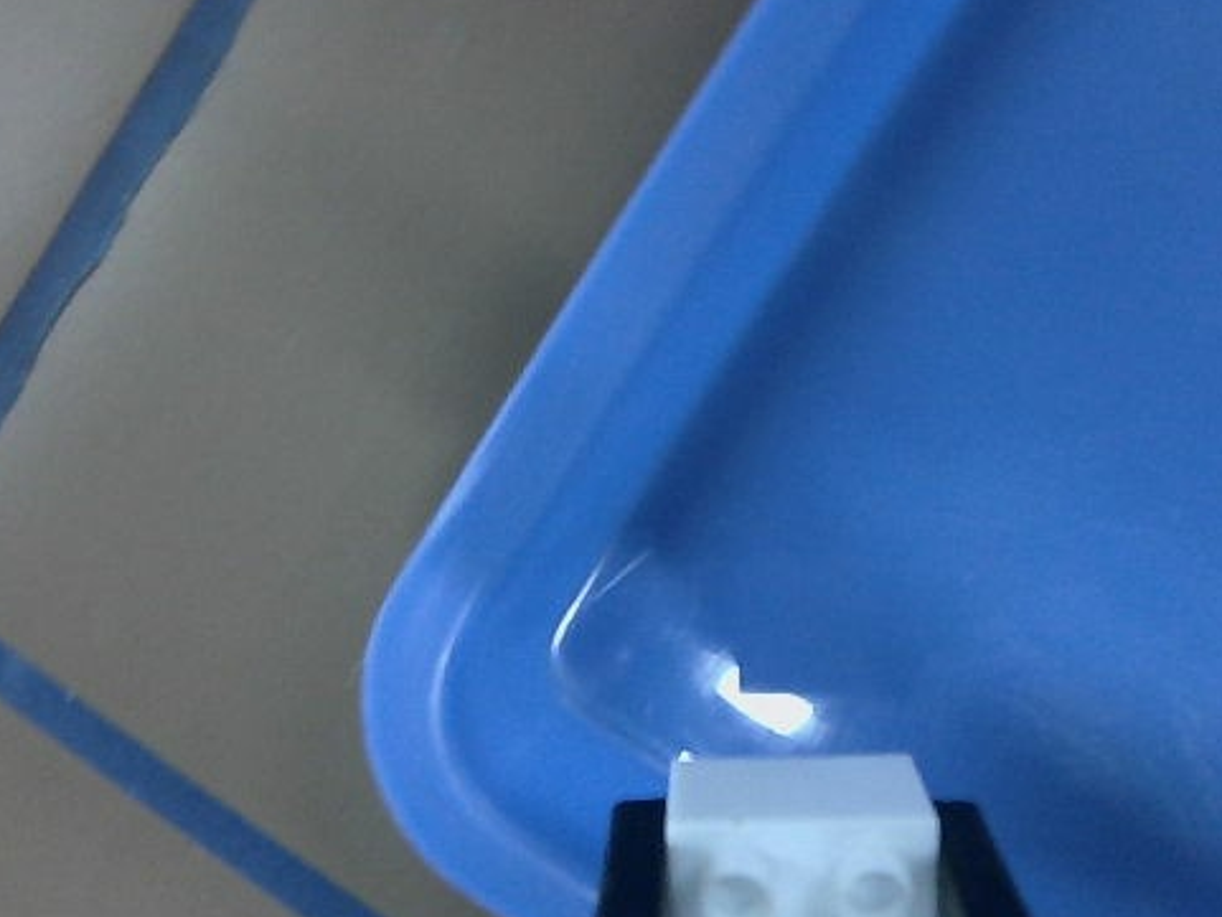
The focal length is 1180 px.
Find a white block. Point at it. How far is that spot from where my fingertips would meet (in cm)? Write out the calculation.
Where the fingertips would meet: pixel (806, 861), depth: about 16.0 cm
White block: pixel (806, 890), depth: about 13.8 cm
Ahead = object depth - fingertip depth = 13.8 - 16.0 = -2.2 cm
Right of the fingertips: about -0.2 cm
Down from the fingertips: about -0.5 cm
Distance = sqrt(ahead^2 + right^2 + down^2) = sqrt((-2.2)^2 + (-0.2)^2 + (-0.5)^2) = 2.3 cm
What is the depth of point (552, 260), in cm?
21.1
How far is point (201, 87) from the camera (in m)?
0.21
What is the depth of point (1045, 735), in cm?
21.2
